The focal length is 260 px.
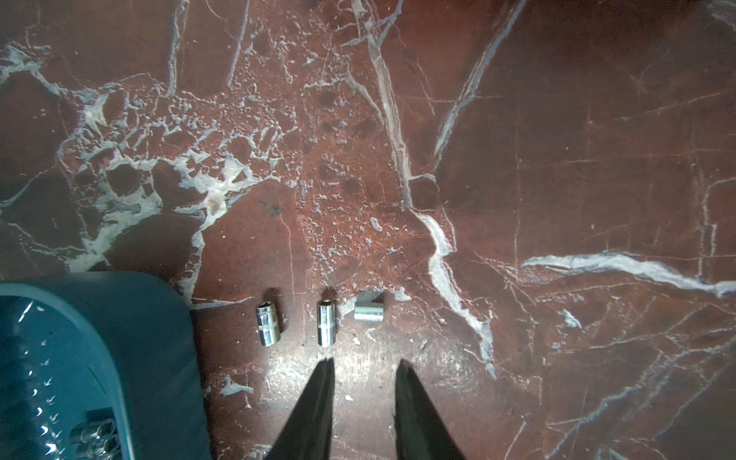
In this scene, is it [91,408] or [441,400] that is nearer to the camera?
[441,400]

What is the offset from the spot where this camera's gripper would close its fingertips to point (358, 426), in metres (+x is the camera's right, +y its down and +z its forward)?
(-0.003, 0.083, 0.090)

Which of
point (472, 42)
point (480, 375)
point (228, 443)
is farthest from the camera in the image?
point (228, 443)

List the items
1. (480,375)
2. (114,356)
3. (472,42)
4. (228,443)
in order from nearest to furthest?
(114,356)
(472,42)
(480,375)
(228,443)

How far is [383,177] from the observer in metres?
0.165

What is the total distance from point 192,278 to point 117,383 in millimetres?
74

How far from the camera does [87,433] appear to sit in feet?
0.627

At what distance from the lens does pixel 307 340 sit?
0.595 feet

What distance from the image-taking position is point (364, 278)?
0.568ft

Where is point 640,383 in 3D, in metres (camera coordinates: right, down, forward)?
(0.177, 0.093, 0.164)

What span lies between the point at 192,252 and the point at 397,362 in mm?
159

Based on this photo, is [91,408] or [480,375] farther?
[91,408]

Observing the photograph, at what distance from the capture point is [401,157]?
163mm

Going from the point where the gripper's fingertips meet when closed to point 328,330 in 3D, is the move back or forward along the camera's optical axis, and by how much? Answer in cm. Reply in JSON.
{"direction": "forward", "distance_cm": 7.3}

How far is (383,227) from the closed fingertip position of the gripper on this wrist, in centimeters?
9.0

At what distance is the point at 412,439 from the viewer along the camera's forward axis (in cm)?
6.5

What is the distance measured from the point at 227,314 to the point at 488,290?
0.589ft

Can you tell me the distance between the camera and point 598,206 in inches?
6.11

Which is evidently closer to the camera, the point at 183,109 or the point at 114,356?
the point at 114,356

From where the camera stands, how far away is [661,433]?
16.6cm

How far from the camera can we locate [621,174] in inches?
5.99

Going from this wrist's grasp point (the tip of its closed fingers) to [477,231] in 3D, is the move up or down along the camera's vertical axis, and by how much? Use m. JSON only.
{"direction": "up", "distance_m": 0.048}

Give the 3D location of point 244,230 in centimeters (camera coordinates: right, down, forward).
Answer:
(-8.0, 0.3, 17.7)

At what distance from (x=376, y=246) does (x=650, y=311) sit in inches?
6.81

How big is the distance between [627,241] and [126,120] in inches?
13.02

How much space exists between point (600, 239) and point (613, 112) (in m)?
0.070

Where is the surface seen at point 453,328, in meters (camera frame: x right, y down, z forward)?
(0.060, 0.063, 0.171)
